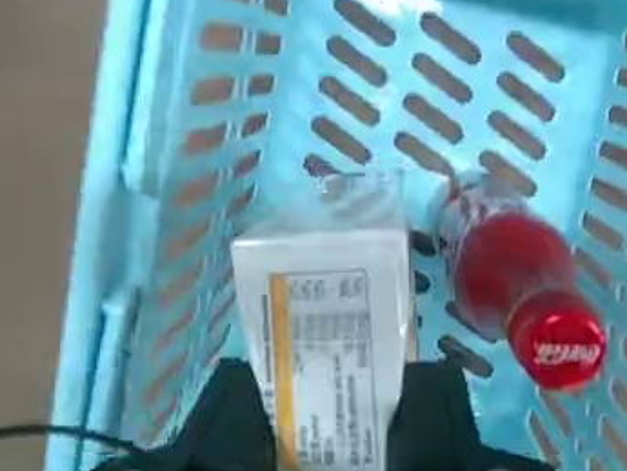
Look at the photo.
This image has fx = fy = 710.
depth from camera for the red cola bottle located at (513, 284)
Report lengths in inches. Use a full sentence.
From where the picture was taken, the red cola bottle located at (513, 284) is about 9.5 inches away.
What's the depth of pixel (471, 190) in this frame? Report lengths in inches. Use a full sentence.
The z-distance from the camera to pixel (471, 190) is 13.8 inches.
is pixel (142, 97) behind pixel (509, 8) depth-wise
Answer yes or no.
No.
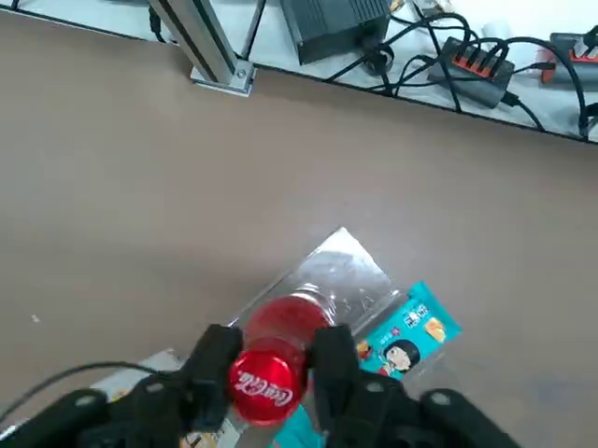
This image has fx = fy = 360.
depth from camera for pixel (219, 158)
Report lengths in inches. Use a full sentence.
From where the picture was taken, pixel (219, 158) is about 19.2 inches away.
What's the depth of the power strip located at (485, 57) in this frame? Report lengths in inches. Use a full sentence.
The z-distance from the camera to the power strip located at (485, 57) is 17.5 inches.
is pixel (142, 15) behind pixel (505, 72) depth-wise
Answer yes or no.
Yes.
